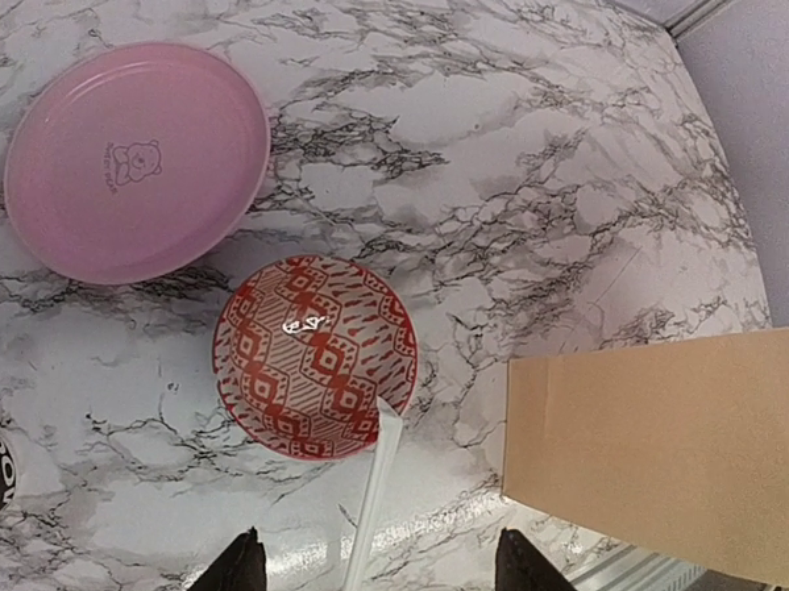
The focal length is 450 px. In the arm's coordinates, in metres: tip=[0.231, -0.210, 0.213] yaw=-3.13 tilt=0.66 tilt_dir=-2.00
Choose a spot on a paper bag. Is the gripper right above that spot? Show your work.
Paper bag: at (652, 446)
Where the gripper would land: (296, 463)
Error right in the image ~ 0.168 m
Error up in the image ~ 0.003 m
Image right, in the arm's axes = (cos(yaw), sin(yaw)) = (cos(-3.13), sin(-3.13)) = (-1.000, -0.012)
Image up, in the arm's axes = (-sin(yaw), cos(yaw)) = (0.012, -1.000)
Move = error right * image right + error up * image up = 0.168 * (-1.000, -0.012) + 0.003 * (0.012, -1.000) = (-0.168, -0.005) m
Goal = tip + move = (0.231, -0.210) + (-0.168, -0.005) = (0.063, -0.215) m
Length of the move = sqrt((-0.168)**2 + (-0.005)**2) = 0.168 m
Lined up (within 0.02 m)? 0.168 >= 0.02, so no
